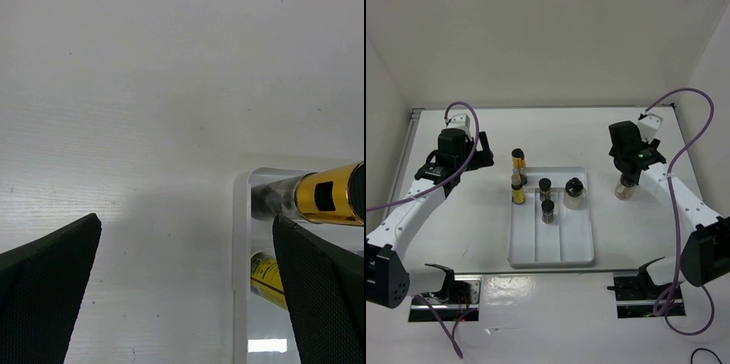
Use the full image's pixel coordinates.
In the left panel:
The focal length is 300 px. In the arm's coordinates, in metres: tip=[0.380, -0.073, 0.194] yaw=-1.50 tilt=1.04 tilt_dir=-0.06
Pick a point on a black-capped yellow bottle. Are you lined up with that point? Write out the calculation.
Black-capped yellow bottle: at (348, 193)
Going straight down, the gripper lands at: (153, 223)
Error right in the picture ~ 0.101 m
Error up in the picture ~ 0.016 m
Picture right, in the arm's axes = (cos(yaw), sin(yaw)) = (cos(-1.50), sin(-1.50)) = (0.071, -0.997)
Picture up, in the arm's axes = (-sin(yaw), cos(yaw)) = (0.997, 0.071)
Move = error right * picture right + error up * picture up = 0.101 * (0.071, -0.997) + 0.016 * (0.997, 0.071) = (0.023, -0.100) m
New position = tip + move = (0.380, -0.073) + (0.023, -0.100) = (0.403, -0.173) m
Length of the move = sqrt(0.023**2 + (-0.100)**2) = 0.103 m
Lined up (within 0.02 m)? 0.103 >= 0.02, so no
